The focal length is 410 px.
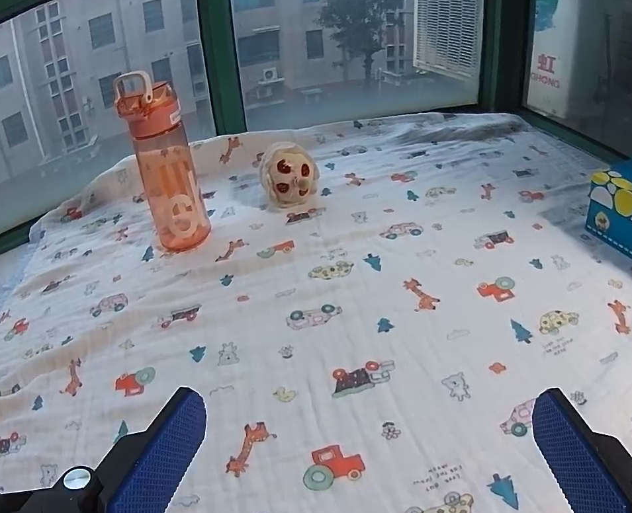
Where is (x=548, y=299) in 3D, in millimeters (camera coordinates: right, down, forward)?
(239, 43, 372)

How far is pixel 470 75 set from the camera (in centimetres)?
85.0

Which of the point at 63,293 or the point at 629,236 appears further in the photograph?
the point at 63,293

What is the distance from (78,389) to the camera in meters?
0.349

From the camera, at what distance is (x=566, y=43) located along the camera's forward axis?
2.784ft

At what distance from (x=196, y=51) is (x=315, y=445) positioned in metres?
0.643

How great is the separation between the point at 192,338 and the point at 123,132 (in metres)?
0.470

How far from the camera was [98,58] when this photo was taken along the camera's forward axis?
0.575 metres

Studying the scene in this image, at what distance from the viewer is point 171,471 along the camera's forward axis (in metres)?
0.089

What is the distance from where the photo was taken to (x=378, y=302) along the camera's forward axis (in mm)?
404

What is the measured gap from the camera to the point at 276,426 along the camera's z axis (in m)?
0.302

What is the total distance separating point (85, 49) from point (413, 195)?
610 mm

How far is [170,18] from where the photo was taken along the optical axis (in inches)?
22.86

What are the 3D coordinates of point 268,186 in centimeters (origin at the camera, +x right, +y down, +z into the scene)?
(-6.7, -9.7, 56.0)

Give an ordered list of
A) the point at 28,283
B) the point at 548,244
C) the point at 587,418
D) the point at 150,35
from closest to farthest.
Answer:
the point at 587,418, the point at 548,244, the point at 28,283, the point at 150,35

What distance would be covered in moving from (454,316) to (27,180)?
76.5 centimetres

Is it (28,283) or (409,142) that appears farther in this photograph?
(409,142)

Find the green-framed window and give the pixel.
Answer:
[207, 48]
